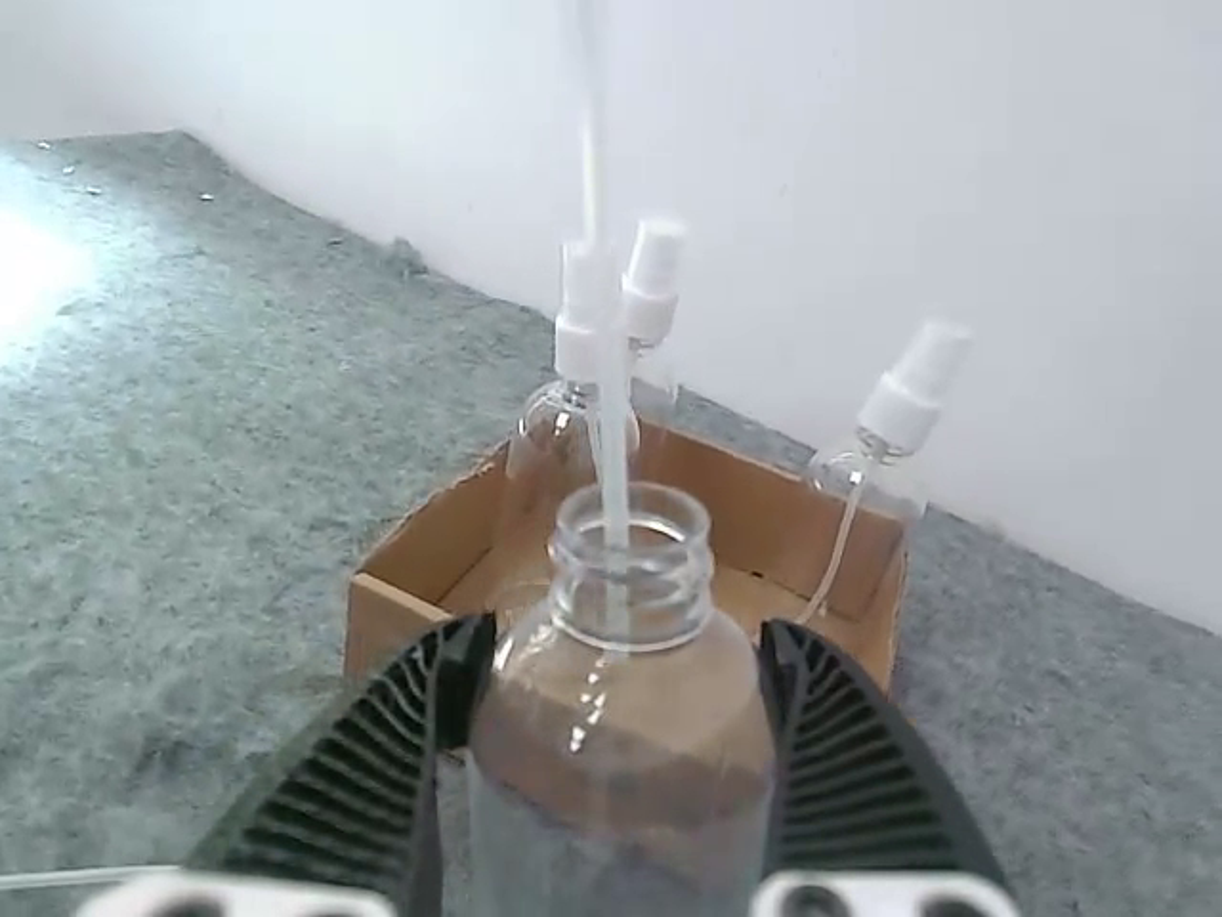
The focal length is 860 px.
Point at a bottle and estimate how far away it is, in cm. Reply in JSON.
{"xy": [621, 763], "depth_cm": 11.3}
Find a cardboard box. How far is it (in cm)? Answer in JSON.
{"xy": [430, 568], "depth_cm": 30.8}
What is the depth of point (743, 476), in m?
0.37
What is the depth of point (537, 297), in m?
0.53
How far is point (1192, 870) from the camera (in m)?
0.29
